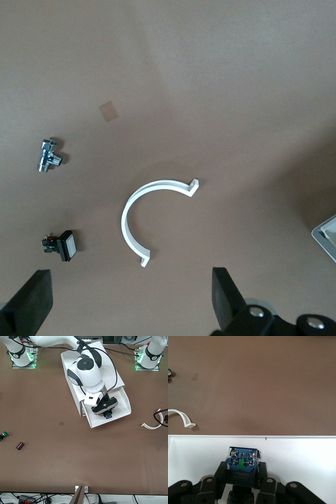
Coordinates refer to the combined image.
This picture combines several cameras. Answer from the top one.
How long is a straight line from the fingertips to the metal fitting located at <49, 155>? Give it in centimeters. 35.3 centimetres
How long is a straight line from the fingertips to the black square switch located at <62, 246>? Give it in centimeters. 37.6 centimetres
